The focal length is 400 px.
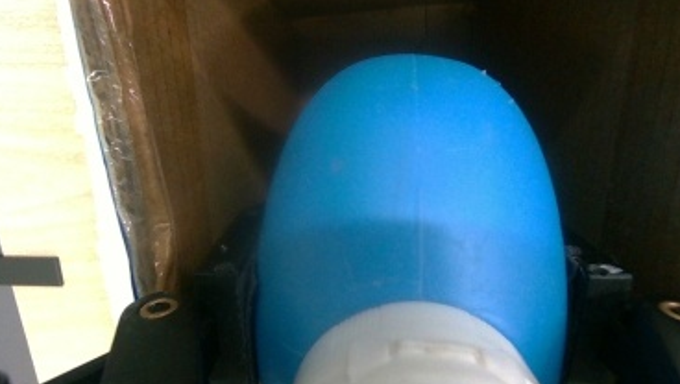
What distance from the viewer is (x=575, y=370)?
0.075 metres

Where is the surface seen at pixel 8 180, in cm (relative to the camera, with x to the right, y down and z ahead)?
(-21.2, -0.8, 25.9)

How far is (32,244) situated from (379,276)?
29.4 centimetres

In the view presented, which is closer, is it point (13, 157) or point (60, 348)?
point (13, 157)

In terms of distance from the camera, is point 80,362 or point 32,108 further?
point 80,362

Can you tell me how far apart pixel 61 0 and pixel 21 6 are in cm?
2.5

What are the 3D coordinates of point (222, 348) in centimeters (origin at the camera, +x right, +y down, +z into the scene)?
(-2.2, 2.9, 7.4)

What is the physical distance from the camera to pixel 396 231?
0.067 meters

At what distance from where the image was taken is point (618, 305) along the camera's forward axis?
0.233 ft

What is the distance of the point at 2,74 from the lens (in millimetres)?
242

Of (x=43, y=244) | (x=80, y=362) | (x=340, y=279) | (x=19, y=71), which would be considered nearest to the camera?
(x=340, y=279)

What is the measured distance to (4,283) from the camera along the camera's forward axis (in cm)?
27.8

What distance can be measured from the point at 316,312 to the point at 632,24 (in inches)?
3.70

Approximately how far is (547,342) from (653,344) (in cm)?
1.6

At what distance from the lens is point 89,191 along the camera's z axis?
0.256 meters

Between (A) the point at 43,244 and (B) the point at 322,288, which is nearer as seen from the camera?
(B) the point at 322,288

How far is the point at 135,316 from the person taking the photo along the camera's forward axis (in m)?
0.065

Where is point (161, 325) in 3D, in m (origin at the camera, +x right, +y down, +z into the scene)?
(-0.028, 0.021, 0.063)

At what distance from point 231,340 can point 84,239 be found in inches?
9.53

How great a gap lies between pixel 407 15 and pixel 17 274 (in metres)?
0.303

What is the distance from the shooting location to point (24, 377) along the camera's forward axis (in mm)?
302

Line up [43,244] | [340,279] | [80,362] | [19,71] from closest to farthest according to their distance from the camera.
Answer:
[340,279] → [19,71] → [43,244] → [80,362]

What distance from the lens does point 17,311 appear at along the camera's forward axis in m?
0.289
